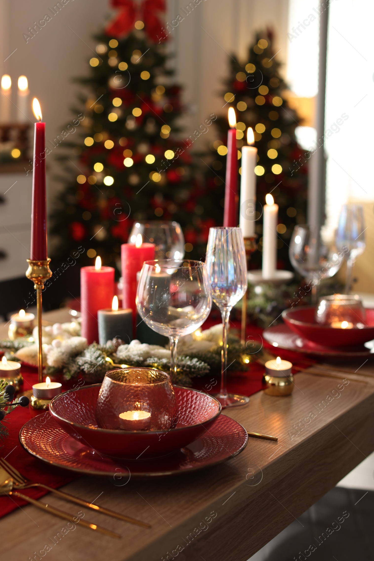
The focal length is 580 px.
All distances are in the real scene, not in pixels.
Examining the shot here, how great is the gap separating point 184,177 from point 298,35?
1.31 metres

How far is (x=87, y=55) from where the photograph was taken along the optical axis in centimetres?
381

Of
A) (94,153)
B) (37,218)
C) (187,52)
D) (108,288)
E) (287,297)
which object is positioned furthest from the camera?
(187,52)

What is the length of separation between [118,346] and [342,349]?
1.40ft

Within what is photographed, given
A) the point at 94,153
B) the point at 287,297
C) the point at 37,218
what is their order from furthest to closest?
1. the point at 94,153
2. the point at 287,297
3. the point at 37,218

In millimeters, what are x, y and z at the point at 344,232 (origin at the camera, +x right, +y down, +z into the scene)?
(403, -124, 1500)

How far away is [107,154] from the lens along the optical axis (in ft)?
10.8

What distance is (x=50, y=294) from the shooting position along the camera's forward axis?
1.56 metres

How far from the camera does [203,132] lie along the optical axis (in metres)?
4.32

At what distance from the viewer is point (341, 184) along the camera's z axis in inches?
146

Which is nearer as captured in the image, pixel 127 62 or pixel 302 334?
pixel 302 334

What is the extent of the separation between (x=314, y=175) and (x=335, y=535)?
2984mm

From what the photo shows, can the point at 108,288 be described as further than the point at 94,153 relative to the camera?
No

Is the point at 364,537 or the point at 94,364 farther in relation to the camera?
the point at 364,537

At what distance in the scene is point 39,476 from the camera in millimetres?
627

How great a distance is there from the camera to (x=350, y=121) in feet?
11.8

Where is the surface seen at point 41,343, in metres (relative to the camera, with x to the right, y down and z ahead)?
(-0.21, 0.09, 0.86)

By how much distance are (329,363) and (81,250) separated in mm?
2520

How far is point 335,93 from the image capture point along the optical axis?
3662 mm

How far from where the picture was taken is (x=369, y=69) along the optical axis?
3.45 metres

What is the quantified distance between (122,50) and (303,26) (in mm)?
1331

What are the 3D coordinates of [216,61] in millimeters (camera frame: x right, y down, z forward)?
(222, -1628, 4341)

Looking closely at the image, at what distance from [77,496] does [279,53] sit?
3905mm
